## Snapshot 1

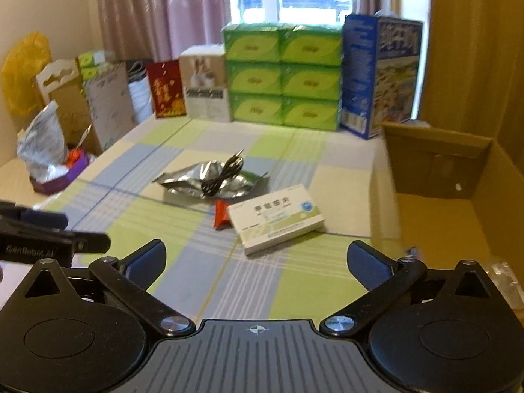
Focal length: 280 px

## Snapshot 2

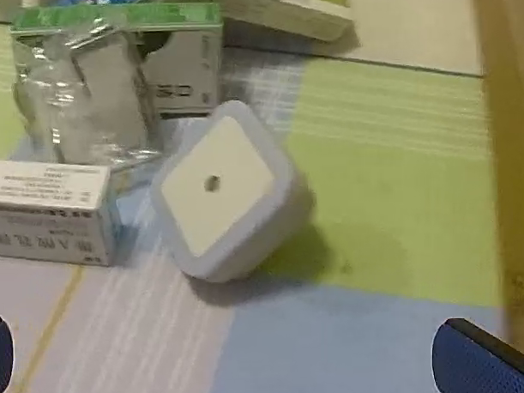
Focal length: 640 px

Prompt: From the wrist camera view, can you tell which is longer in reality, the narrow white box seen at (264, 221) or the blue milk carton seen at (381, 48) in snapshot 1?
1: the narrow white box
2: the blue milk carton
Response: 2: the blue milk carton

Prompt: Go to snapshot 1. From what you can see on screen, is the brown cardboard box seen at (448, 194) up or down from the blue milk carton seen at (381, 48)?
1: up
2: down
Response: 2: down

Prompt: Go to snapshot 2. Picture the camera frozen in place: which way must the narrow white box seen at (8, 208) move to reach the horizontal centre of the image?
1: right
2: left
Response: 1: right

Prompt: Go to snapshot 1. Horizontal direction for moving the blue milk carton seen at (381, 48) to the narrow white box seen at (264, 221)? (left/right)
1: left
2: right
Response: 1: left

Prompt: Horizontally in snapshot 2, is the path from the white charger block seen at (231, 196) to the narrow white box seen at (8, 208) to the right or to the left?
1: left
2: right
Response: 1: left

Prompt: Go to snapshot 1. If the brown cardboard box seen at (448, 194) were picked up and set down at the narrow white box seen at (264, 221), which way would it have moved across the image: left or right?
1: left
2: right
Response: 1: left

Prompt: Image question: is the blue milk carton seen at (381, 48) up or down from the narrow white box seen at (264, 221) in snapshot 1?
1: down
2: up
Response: 2: up

